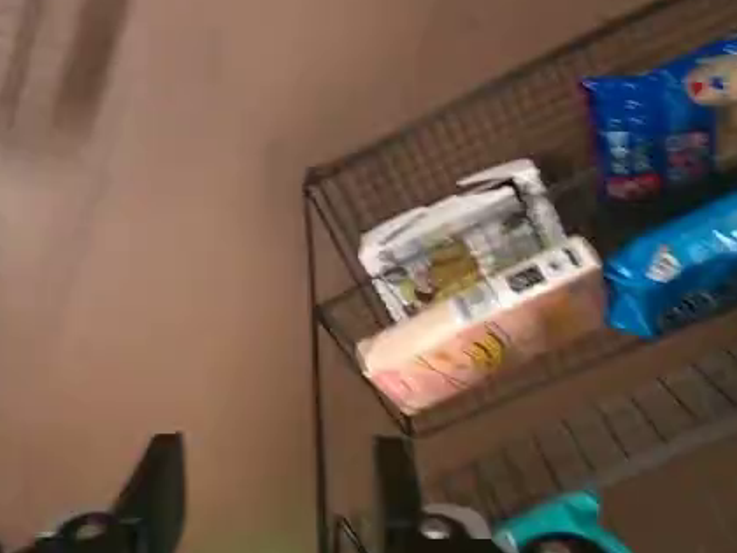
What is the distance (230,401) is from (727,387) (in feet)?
1.511

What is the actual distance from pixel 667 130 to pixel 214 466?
515 millimetres

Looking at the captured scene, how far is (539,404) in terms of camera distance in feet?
2.152

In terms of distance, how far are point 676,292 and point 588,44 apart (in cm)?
23.8

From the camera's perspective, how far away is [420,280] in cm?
55.1

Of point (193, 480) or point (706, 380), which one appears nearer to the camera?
point (706, 380)

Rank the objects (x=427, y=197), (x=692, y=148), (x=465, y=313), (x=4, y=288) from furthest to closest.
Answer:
(x=4, y=288) > (x=427, y=197) > (x=692, y=148) > (x=465, y=313)

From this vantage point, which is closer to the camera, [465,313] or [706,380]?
[465,313]

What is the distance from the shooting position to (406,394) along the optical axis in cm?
45.3

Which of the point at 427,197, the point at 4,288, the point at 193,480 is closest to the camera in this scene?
the point at 427,197

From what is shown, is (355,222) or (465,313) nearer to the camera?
(465,313)

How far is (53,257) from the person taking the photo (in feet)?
2.048

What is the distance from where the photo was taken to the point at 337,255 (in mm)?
605

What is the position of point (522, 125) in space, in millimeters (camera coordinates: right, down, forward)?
(127, -126, 569)

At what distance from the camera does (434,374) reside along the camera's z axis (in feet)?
1.458

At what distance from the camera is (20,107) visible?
57.8 cm

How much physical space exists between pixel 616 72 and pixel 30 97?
503 mm

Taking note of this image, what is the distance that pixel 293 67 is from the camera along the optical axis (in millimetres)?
560

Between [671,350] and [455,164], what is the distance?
261 mm

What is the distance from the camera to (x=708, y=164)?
0.533m

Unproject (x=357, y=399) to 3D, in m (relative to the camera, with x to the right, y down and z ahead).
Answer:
(-0.012, 0.116, 0.659)

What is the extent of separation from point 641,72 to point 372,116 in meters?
0.219

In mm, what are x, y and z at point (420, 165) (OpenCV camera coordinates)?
(43, -95, 580)
